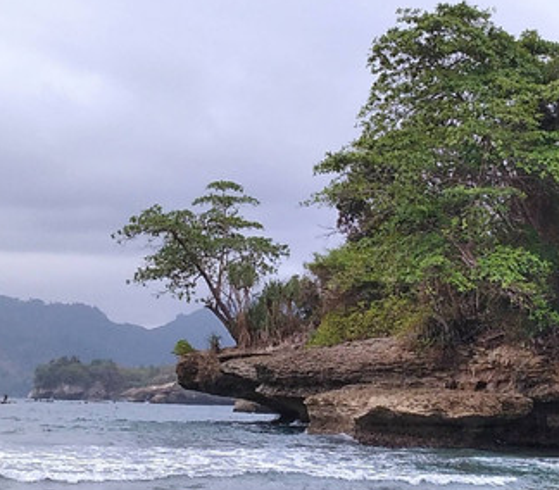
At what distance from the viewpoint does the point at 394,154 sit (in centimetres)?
2584

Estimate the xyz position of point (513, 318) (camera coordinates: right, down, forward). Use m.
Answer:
(7.05, 2.21, 27.24)

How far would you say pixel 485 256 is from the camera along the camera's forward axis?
80.6 ft

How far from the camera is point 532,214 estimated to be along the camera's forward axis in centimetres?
2834

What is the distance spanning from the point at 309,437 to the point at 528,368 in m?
6.86

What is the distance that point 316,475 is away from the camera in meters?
16.0

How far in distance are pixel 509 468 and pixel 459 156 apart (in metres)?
9.96

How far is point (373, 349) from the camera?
29178 mm

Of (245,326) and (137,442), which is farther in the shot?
(245,326)

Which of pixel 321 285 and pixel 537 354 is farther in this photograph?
pixel 321 285

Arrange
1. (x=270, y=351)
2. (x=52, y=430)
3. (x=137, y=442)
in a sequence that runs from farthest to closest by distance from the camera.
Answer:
1. (x=270, y=351)
2. (x=52, y=430)
3. (x=137, y=442)

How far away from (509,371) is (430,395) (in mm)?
2665

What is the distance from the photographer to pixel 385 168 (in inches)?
1101

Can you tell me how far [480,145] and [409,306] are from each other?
25.8 ft

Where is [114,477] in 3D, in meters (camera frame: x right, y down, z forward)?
(-2.65, 3.74, 14.62)

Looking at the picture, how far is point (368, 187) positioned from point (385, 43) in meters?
4.94

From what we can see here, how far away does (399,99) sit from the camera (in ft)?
94.6

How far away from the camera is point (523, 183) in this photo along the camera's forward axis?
27.5m

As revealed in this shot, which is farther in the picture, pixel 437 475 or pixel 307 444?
pixel 307 444

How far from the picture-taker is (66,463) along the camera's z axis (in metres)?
16.4

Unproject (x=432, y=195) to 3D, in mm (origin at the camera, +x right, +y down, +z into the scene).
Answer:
(4375, -1408, 25857)

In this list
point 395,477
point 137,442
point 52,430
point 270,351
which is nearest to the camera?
point 395,477

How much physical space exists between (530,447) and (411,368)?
4.16 m
